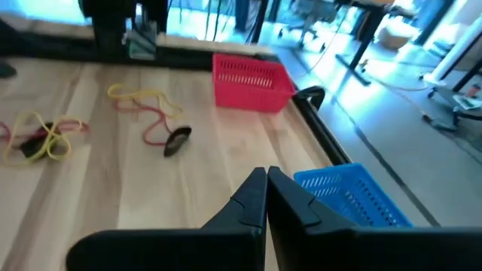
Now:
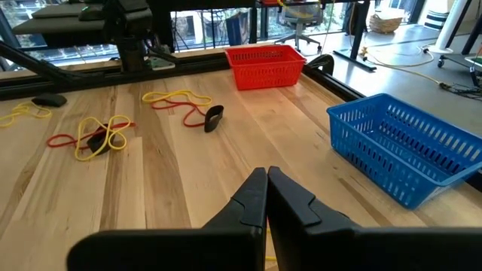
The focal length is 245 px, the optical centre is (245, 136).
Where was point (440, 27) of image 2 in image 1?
[442, 57]
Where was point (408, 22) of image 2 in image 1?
[415, 42]
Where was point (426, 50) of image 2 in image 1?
[422, 77]
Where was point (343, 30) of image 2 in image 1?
[352, 33]
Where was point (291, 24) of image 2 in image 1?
[303, 14]
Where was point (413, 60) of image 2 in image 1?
[407, 84]
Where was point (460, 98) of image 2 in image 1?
[436, 134]
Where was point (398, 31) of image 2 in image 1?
[402, 50]
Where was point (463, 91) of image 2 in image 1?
[442, 127]
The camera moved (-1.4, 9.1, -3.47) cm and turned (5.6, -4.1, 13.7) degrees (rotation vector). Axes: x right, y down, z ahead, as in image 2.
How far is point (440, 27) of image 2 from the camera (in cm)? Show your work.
In image 1: (442, 57)
Lens distortion: small
Without the rotation = (442, 57) rotated by (-5.6, 4.1, -13.7) degrees = (442, 32)
Disparity in y = 32 − 27 = 5 px, too small to triangulate
Estimated depth ≈ 385.3 cm
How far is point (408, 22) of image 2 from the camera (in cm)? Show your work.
In image 1: (415, 42)
Lens distortion: small
Without the rotation = (415, 42) rotated by (-5.6, 4.1, -13.7) degrees = (409, 25)
Disparity in y = 25 − 22 = 3 px, too small to triangulate
Estimated depth ≈ 424.4 cm
